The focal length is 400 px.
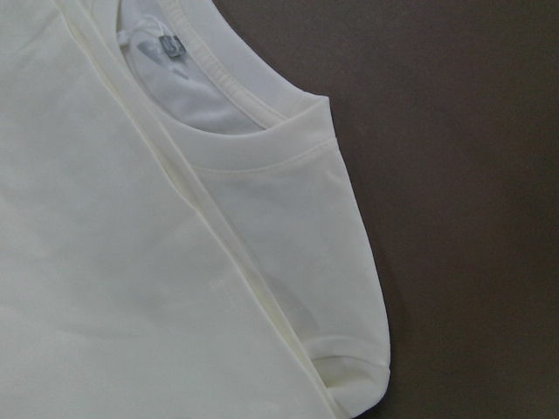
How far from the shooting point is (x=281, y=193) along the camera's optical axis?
8.47 inches

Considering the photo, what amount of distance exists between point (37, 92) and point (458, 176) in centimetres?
25.2

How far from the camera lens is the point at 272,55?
0.221 metres

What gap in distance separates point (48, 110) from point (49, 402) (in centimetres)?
17.9

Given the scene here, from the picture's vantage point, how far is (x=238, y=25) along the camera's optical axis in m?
0.226

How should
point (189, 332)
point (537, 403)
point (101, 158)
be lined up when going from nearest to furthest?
point (537, 403) < point (189, 332) < point (101, 158)

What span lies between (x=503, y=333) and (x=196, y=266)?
15.7cm

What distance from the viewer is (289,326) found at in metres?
0.210

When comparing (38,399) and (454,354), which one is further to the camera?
(38,399)

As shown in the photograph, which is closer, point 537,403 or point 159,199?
point 537,403

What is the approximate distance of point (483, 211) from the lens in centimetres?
19.1

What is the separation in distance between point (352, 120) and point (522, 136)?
8.0 centimetres

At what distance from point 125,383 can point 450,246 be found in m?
0.193

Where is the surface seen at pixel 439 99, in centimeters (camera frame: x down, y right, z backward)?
(-5.3, 7.8, -19.9)

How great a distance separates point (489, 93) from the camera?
0.194 metres

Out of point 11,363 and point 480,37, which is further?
point 11,363

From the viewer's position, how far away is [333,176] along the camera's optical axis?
208 millimetres

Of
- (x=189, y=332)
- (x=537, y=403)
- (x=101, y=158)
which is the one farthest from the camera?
(x=101, y=158)

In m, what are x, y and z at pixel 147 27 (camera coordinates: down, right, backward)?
(-0.104, -0.077, -0.232)

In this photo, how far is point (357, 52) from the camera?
21.1 centimetres

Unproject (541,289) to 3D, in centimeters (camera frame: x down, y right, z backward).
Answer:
(3.7, 11.8, -18.2)

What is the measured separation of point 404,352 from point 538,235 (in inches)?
3.24

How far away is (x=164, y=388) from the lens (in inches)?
8.82
